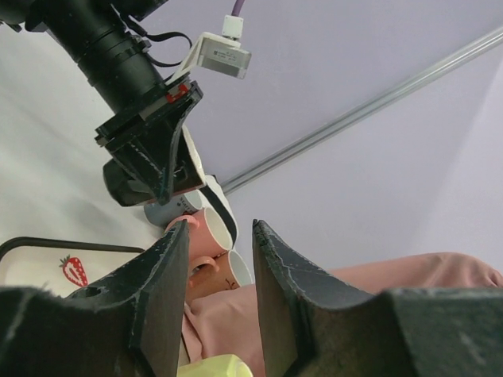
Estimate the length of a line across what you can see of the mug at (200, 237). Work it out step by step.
Physical size ≈ 7.8 cm
Endpoints: (190, 215), (210, 257)
Apparent size = √((210 - 190)² + (257 - 215)²) = 47 px
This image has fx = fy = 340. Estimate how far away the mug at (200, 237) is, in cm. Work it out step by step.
Depth = focal length · physical size / apparent size = 340 · 7.8 / 47 = 56.4 cm
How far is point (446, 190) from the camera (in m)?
0.761
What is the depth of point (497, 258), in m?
0.655
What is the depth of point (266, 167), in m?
1.032
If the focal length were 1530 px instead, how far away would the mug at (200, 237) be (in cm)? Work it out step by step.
Depth = focal length · physical size / apparent size = 1530 · 7.8 / 47 = 253.9 cm
